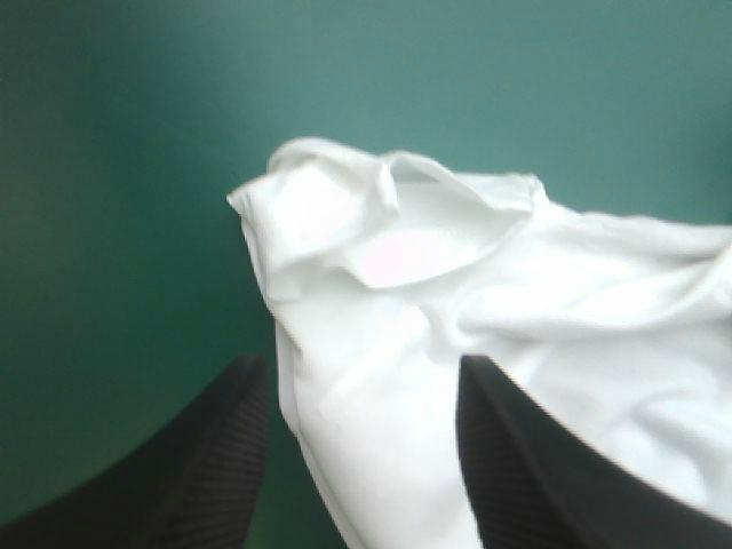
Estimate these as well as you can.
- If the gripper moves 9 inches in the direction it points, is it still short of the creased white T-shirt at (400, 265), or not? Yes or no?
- no
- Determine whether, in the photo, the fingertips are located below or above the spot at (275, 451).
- above
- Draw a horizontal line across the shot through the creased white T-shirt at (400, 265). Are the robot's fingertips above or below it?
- below
